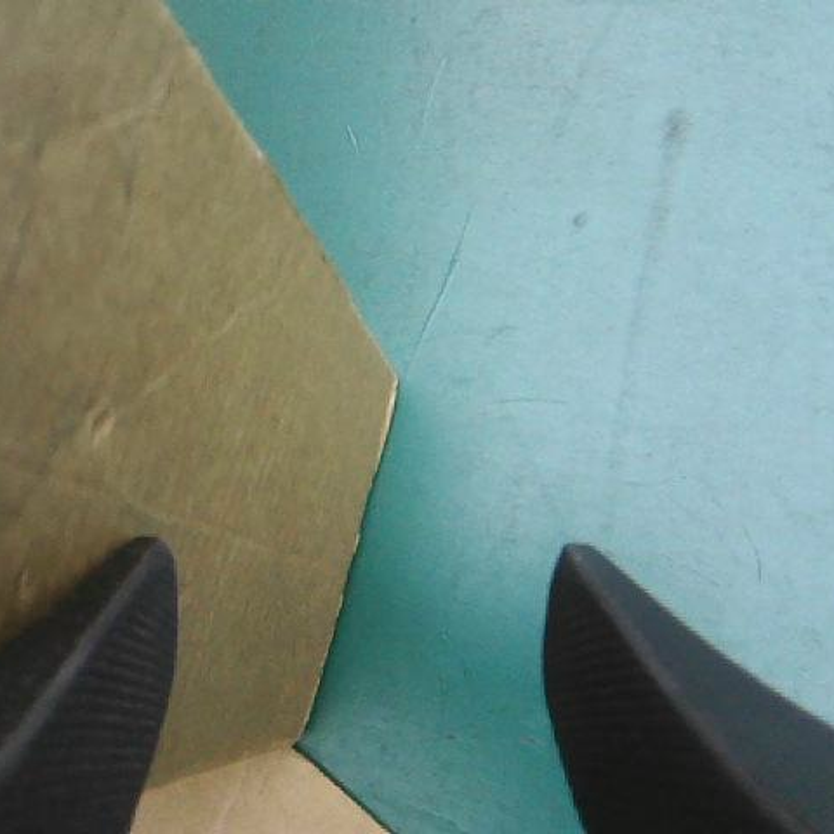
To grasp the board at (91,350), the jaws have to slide left.
